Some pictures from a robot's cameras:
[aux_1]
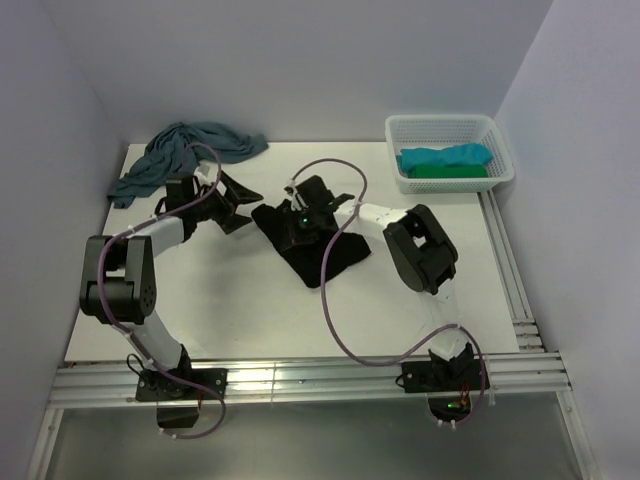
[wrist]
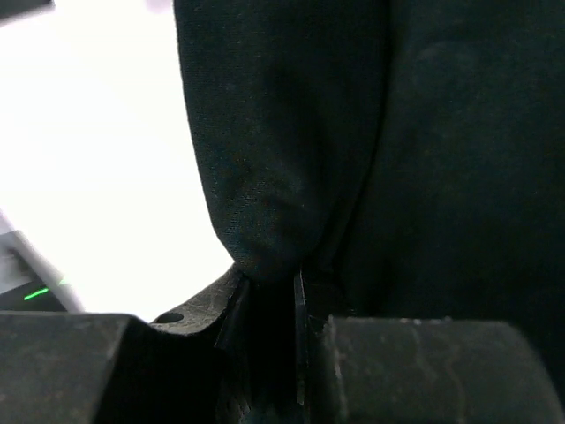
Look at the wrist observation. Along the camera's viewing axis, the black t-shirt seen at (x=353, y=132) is 0.119 m out.
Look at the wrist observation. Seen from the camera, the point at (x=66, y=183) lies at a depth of 0.299 m.
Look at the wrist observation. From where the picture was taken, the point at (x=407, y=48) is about 0.105 m away.
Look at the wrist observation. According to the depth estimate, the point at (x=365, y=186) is 0.127 m from the camera.
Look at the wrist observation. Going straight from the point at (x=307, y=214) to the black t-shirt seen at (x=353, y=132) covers 0.033 m.
